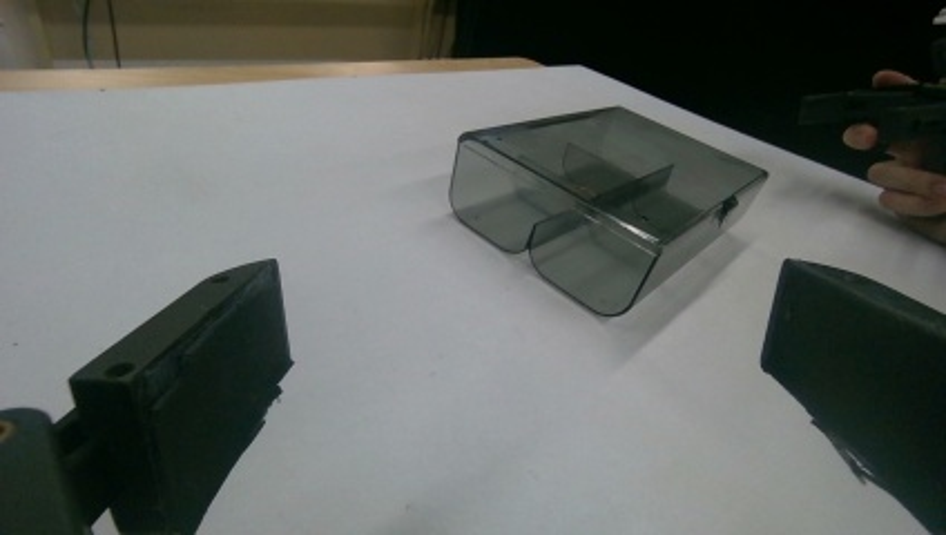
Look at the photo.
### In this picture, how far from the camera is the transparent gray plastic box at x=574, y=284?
Around 24.2 centimetres

